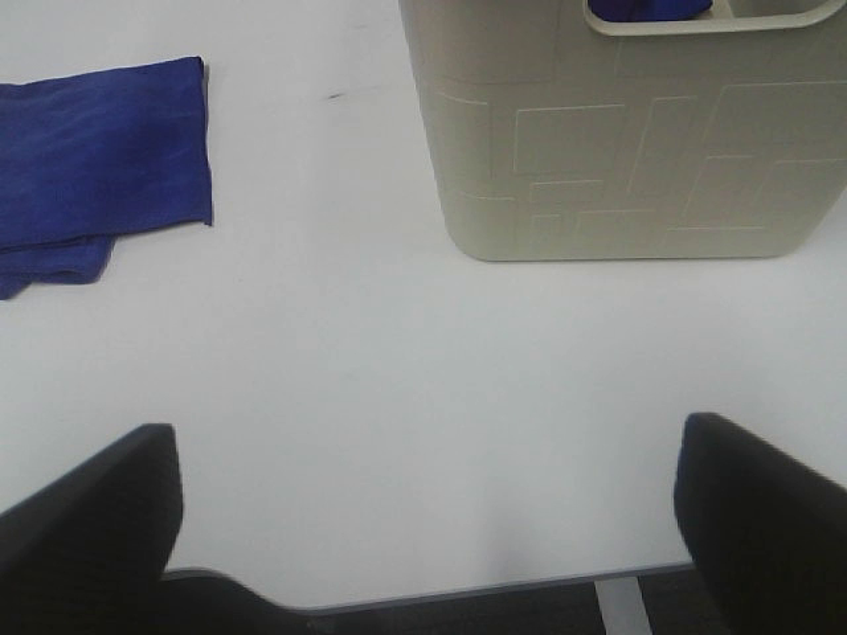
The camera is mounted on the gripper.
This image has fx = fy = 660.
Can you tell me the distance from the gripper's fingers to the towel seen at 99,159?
roughly 17.0 in

